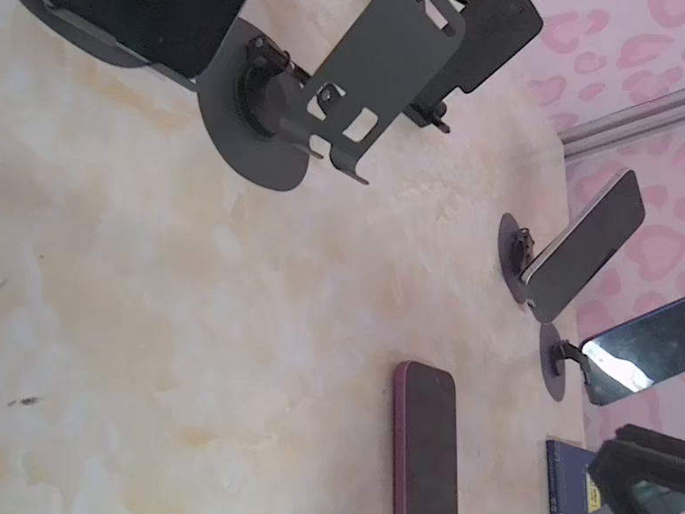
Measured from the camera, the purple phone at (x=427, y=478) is 36.7 centimetres away.
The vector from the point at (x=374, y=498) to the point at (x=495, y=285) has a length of 27.4 centimetres.
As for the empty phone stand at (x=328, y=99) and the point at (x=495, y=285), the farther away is the point at (x=495, y=285).
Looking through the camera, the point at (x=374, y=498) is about 33.2 centimetres away.
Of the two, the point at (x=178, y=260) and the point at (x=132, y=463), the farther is the point at (x=178, y=260).
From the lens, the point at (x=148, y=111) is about 25.9 centimetres away.
